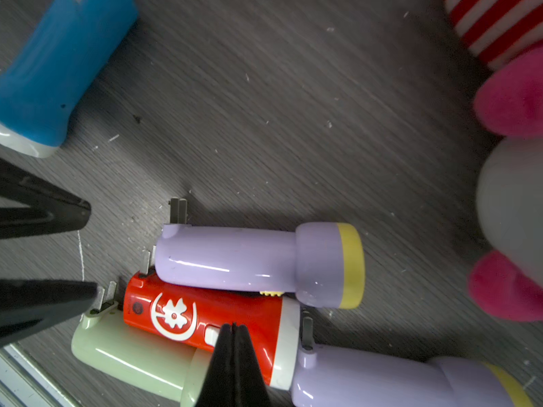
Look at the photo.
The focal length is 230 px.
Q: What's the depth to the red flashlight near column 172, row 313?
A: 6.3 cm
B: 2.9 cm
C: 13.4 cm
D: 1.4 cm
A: C: 13.4 cm
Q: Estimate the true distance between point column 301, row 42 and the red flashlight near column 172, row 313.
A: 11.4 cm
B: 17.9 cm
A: B: 17.9 cm
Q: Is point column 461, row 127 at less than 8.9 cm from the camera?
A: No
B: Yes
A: A: No
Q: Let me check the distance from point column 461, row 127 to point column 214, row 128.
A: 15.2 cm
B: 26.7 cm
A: A: 15.2 cm
